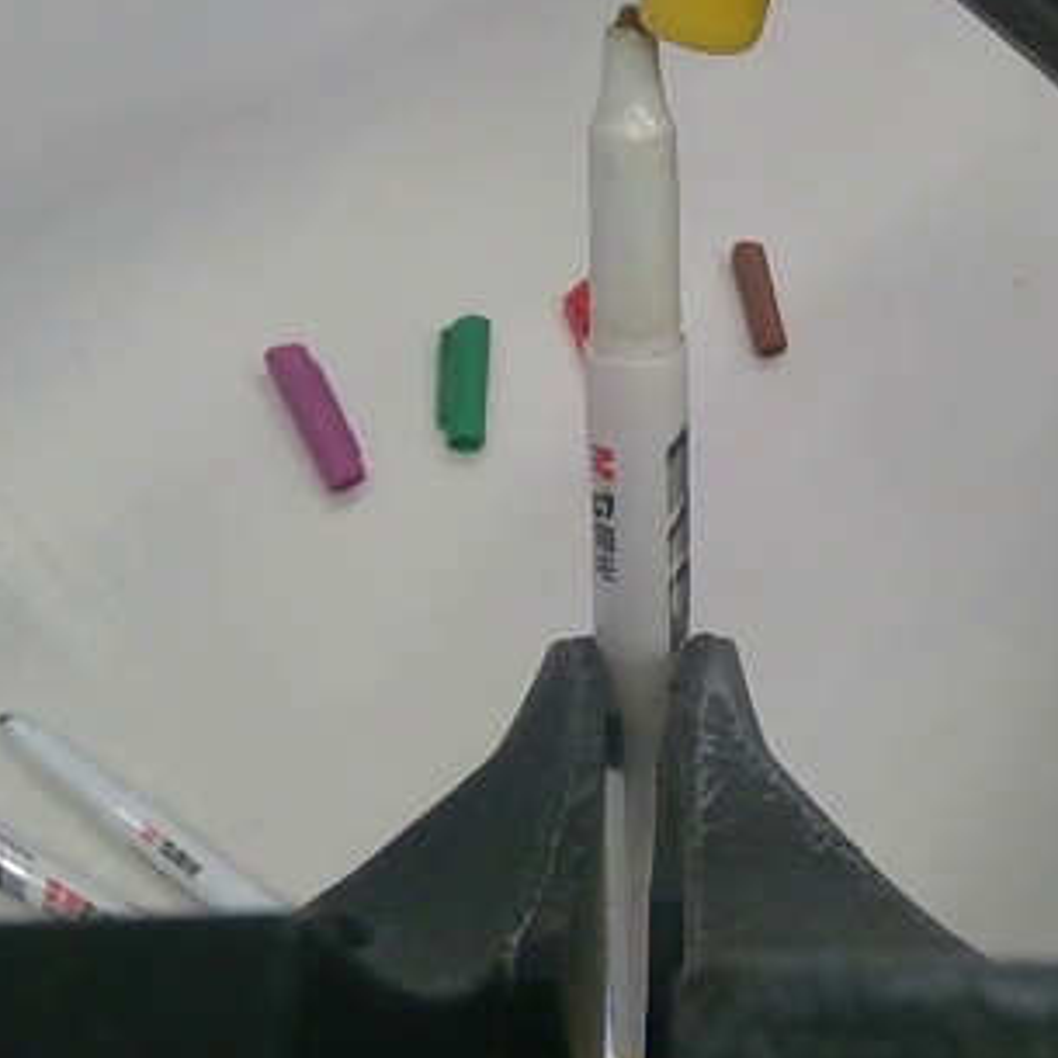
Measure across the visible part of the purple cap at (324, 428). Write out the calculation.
Physical size ≈ 4.4 cm
Opposite edges: (282, 343), (353, 486)
Size in pixels = √((353 - 282)² + (486 - 343)²) = 160 px
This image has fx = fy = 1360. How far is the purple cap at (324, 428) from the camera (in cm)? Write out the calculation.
Depth = focal length × physical size / size in pixels = 1360 × 4.4 / 160 = 37.4 cm
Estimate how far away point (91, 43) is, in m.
0.385
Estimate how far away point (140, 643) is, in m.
0.312
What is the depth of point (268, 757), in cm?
31.4
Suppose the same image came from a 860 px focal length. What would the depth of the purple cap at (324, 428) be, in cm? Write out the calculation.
Depth = focal length × physical size / size in pixels = 860 × 4.4 / 160 = 23.7 cm
